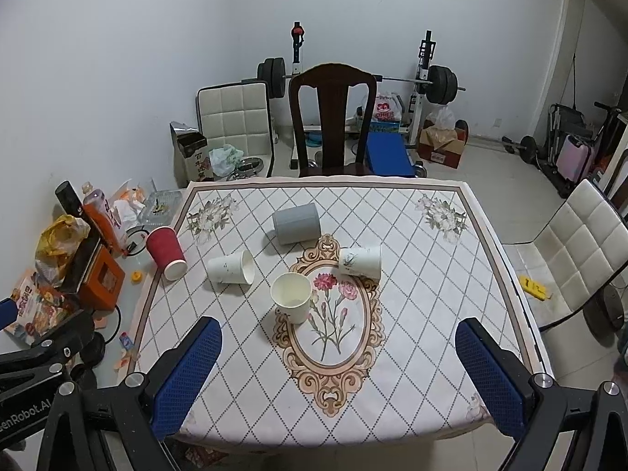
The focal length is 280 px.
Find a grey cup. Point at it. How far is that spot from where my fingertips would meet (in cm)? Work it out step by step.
Where the fingertips would meet: at (339, 316), depth ~ 12.9 cm
Grey cup: at (297, 223), depth ~ 61.4 cm
Ahead = object depth - fingertip depth = 61.4 - 12.9 = 48.5 cm
Right of the fingertips ~ -8.9 cm
Down from the fingertips ~ -7.0 cm
Straight-line distance = sqrt(ahead**2 + right**2 + down**2) = sqrt(48.5**2 + (-8.9)**2 + (-7.0)**2) = 49.8 cm
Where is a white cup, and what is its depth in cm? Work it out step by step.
Position in the image: (231, 268)
Opposite edges: (227, 255), (235, 285)
Span in the image = sqrt((235 - 227)**2 + (285 - 255)**2) = 31 px
Physical span ~ 6.3 cm
Distance = focal length * physical span / span in the image = 280 * 6.3 / 31 = 56.9 cm
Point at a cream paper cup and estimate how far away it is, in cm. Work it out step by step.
Position in the image: (293, 297)
Opposite edges: (277, 308), (311, 285)
Span in the image = sqrt((311 - 277)**2 + (308 - 285)**2) = 41 px
Physical span ~ 7.2 cm
Distance = focal length * physical span / span in the image = 280 * 7.2 / 41 = 49.2 cm
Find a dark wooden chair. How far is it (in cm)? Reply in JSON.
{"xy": [333, 120], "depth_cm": 129.7}
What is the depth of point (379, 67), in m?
2.081
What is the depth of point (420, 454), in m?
0.863
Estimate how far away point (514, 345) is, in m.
0.489
